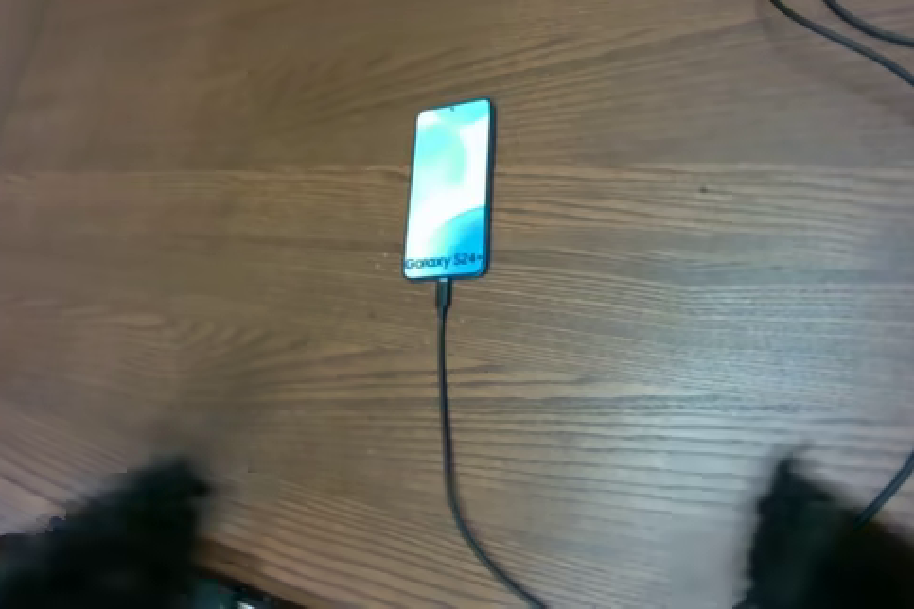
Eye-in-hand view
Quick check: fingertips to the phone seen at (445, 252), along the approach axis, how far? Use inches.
about 15.3 in
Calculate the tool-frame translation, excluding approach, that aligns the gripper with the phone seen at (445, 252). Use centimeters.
3.5 cm left, 12.7 cm down
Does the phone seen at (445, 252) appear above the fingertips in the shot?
yes
